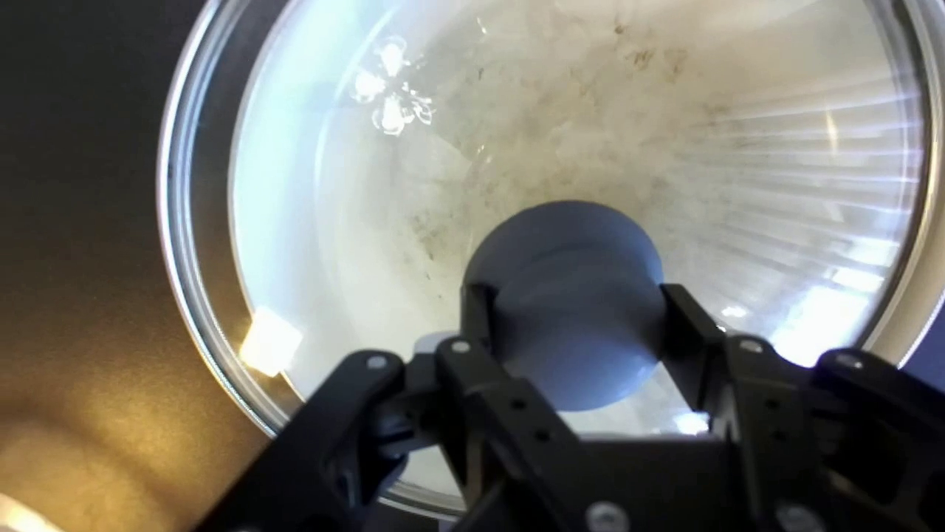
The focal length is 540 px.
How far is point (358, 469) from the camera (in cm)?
10.0
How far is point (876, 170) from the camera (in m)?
0.241
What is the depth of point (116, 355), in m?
0.330
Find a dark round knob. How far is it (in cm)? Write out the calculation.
Pixel: (576, 369)
Edges: (497, 226), (651, 373)
Size in the image = sqrt((651 - 497)^2 + (373 - 226)^2) = 213 px
Actual size ≈ 6.1 cm
Depth = focal length * actual size / size in the image = 540 * 6.1 / 213 = 15.5 cm
